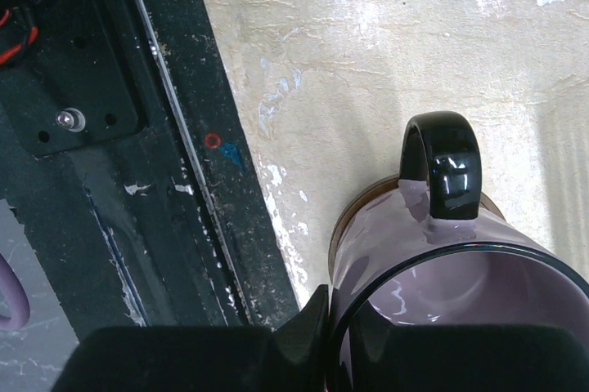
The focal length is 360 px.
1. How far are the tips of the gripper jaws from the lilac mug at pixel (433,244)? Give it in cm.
6.0
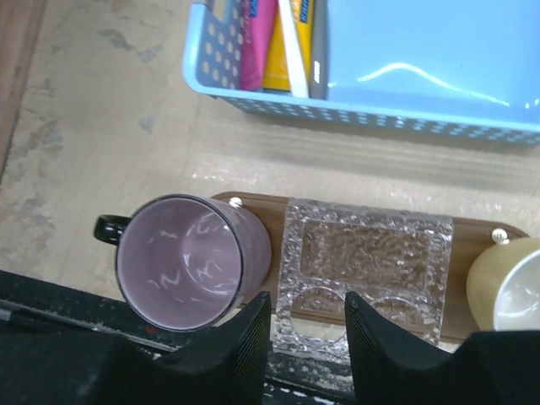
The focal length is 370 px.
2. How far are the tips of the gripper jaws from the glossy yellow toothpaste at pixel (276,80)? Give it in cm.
24.1
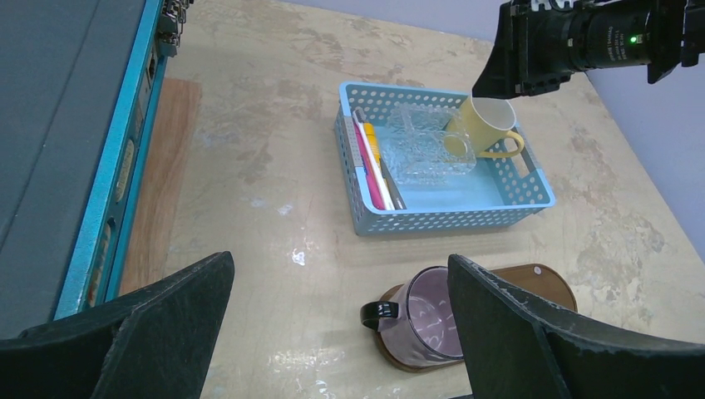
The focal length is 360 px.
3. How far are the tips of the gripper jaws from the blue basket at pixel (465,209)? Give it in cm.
34.4
